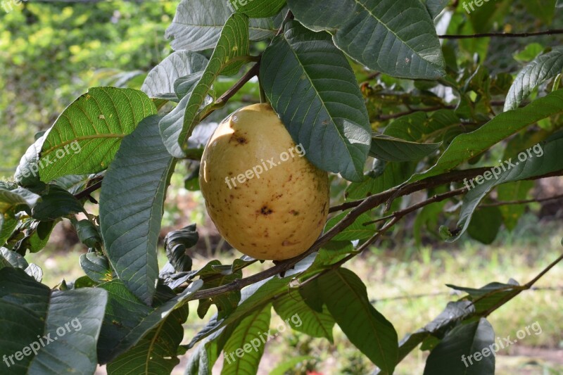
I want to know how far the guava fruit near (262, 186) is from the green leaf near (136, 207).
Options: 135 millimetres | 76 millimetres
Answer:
76 millimetres
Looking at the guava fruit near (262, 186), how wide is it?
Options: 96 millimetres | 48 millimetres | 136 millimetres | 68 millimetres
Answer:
68 millimetres
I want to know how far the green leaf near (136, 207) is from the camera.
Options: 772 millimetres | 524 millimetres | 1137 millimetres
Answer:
524 millimetres
